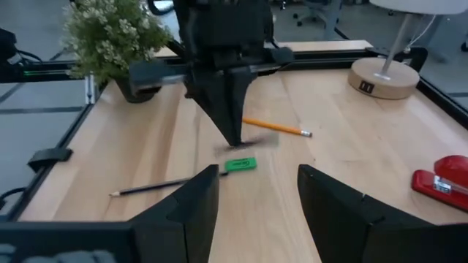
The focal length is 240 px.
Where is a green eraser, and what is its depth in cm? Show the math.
Position in the image: (246, 164)
Edge pixels: (225, 166), (256, 162)
Span in pixels = sqrt((256 - 225)**2 + (166 - 162)**2) = 31 px
Real span ~ 4.8 cm
Distance from the camera = focal length * real span / span in pixels = 240 * 4.8 / 31 = 37.2 cm
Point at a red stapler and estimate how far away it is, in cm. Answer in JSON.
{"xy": [442, 185], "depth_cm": 32.3}
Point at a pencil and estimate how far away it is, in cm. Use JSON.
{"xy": [252, 121], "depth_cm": 45.4}
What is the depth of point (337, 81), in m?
0.569
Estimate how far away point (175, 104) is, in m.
0.507
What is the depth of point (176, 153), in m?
0.401
